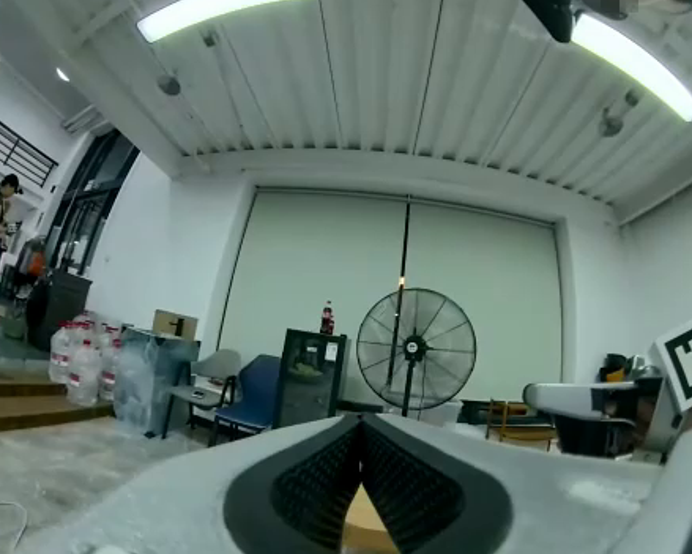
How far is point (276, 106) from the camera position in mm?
1940

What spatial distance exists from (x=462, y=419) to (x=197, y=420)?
2.486 metres

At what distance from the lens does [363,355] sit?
1484 mm

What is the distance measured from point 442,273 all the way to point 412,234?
1.655 feet

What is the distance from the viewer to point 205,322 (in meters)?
2.075

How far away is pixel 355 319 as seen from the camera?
7.084ft

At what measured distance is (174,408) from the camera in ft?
5.263

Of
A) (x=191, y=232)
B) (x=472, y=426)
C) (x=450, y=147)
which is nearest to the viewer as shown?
(x=472, y=426)

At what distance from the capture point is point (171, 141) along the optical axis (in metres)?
2.398

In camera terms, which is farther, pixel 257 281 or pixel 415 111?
pixel 257 281

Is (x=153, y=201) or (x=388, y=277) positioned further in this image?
(x=153, y=201)

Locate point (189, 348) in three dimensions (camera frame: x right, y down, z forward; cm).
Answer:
(-137.0, 59.4, 183.2)

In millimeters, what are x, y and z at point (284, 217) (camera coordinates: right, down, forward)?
(-673, -660, 2565)

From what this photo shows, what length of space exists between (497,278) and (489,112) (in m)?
1.533

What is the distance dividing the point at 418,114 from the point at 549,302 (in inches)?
88.05

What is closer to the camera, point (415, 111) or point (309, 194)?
point (415, 111)

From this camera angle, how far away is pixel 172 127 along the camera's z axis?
216.2 centimetres

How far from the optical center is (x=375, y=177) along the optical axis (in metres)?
2.296

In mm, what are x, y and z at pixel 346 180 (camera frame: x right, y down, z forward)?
(-6, -1008, 2423)

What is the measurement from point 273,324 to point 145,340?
111.7cm

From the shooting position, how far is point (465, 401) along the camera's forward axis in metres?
1.840

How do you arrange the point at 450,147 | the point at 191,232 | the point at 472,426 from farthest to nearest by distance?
the point at 191,232, the point at 450,147, the point at 472,426

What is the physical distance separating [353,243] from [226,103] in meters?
1.860
